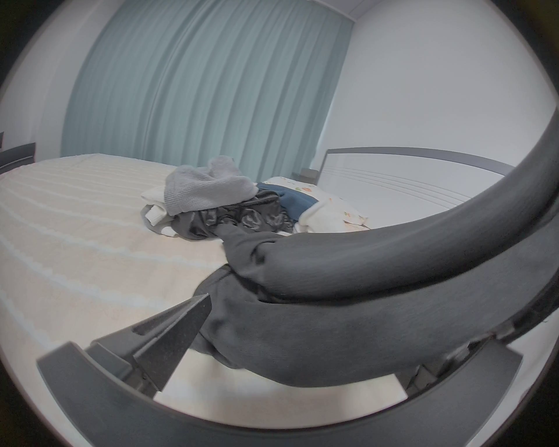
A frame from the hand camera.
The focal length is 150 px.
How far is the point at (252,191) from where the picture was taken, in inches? approx. 13 inches
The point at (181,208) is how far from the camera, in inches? approx. 8 inches
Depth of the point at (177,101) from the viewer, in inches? approx. 39 inches
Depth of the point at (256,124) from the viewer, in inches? approx. 50 inches
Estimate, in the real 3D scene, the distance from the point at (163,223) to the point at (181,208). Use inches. approx. 2 inches
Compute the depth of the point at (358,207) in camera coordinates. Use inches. approx. 30 inches
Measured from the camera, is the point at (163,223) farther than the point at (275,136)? no
